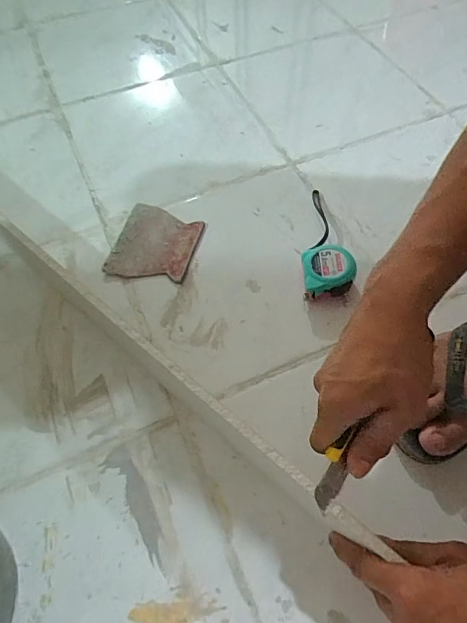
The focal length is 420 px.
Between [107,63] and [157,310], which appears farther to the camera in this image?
[107,63]

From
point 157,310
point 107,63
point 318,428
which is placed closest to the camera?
point 318,428

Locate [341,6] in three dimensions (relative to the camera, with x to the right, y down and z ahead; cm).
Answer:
(23.0, -64.7, 89.6)

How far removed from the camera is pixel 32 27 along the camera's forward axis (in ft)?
2.888

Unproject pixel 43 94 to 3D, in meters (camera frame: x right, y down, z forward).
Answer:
(-0.337, -0.384, 0.749)

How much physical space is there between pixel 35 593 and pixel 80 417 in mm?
161

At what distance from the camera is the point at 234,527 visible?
408mm

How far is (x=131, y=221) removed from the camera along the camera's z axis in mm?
597

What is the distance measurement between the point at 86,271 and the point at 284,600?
1.412 feet

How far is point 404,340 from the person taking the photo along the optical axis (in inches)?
11.88

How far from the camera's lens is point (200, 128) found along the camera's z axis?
69.6cm

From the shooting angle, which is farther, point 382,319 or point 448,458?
point 448,458

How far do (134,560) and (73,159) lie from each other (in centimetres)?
57.4

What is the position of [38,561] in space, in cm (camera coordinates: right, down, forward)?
(-18.3, 23.3, 39.5)

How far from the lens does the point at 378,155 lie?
26.35 inches

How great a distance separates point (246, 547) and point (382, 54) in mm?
874

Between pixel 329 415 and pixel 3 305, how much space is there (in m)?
0.429

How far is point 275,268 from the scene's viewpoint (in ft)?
1.846

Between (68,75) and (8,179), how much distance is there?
261mm

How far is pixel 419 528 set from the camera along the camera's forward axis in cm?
40.6

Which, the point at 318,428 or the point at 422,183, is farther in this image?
the point at 422,183

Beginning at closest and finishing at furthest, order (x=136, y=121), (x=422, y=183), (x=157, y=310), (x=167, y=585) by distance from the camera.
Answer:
(x=167, y=585), (x=157, y=310), (x=422, y=183), (x=136, y=121)

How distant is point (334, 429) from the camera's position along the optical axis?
32.9 centimetres
